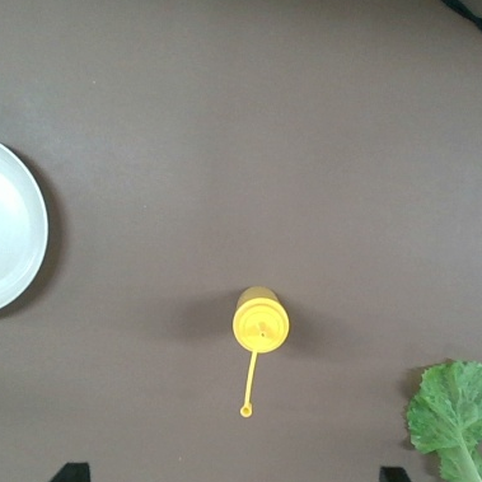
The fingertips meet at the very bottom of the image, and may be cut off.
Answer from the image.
**Would the hand remain short of the yellow squeeze bottle following a 38 cm forward move along its axis?**
No

**What lateral correction lines the TCP up with the yellow squeeze bottle?**
Looks like 0.4 cm right.

**What is the vertical displacement of the yellow squeeze bottle from the gripper axis in the gripper's own frame?**
You need 0.9 cm up.

